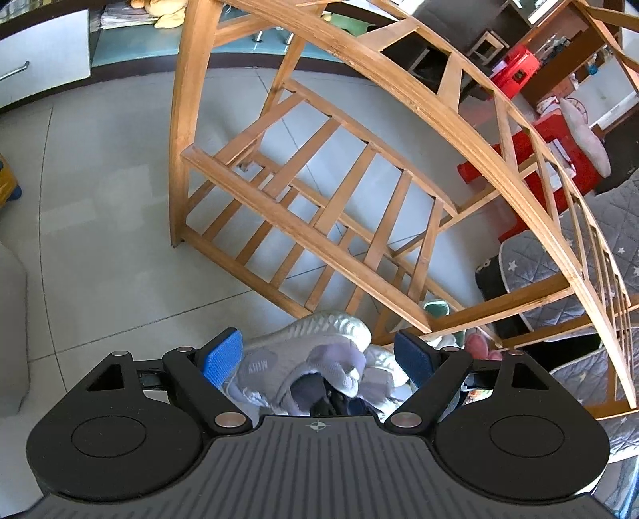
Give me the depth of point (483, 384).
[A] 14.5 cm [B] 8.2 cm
[B]
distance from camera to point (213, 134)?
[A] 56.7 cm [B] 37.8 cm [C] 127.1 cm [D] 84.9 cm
[A]
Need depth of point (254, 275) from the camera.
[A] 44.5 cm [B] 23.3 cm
[A]
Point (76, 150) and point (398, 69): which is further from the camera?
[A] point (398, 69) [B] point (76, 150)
[B]
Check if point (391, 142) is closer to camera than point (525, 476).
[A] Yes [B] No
[B]
